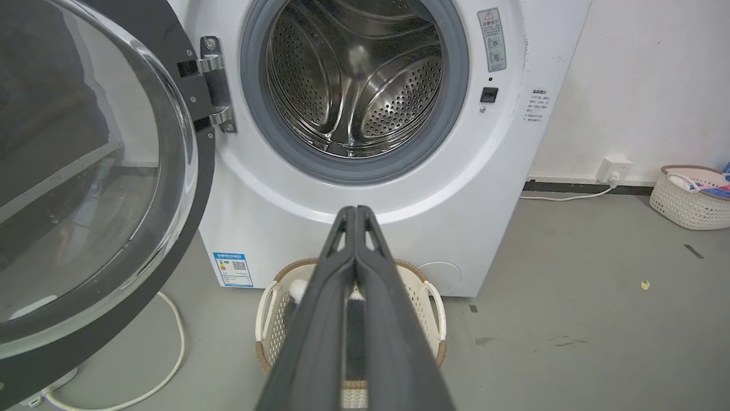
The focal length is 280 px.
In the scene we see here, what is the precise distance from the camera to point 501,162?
17.97 inches

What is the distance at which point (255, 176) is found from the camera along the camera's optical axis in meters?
0.504

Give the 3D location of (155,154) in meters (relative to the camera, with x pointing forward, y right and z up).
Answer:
(0.327, -0.248, 0.055)

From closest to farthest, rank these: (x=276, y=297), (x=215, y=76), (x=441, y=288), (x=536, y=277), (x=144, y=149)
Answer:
(x=144, y=149)
(x=215, y=76)
(x=276, y=297)
(x=441, y=288)
(x=536, y=277)

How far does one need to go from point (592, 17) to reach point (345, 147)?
0.877 m

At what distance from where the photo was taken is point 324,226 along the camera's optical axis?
1.772 ft

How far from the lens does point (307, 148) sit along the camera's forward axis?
49.0 cm

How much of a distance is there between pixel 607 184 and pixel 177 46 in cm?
138.5

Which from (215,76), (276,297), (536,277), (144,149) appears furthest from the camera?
(536,277)

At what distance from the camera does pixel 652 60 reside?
825 millimetres

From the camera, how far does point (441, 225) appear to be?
532 millimetres

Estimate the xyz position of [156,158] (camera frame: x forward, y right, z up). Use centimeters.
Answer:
(33.0, -25.0, 5.0)

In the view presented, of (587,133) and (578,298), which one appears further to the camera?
(587,133)

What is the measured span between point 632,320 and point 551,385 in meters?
0.317

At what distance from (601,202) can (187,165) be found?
1346 millimetres

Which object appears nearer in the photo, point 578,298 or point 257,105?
point 257,105

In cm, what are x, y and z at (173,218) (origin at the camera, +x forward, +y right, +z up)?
(30.2, -20.8, -2.0)

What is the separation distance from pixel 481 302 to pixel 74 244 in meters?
0.747

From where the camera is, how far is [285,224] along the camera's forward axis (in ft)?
1.781

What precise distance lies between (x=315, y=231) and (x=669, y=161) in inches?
54.97

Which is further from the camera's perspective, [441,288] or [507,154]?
[441,288]

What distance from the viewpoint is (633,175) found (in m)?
1.056

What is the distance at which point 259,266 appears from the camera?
23.99 inches
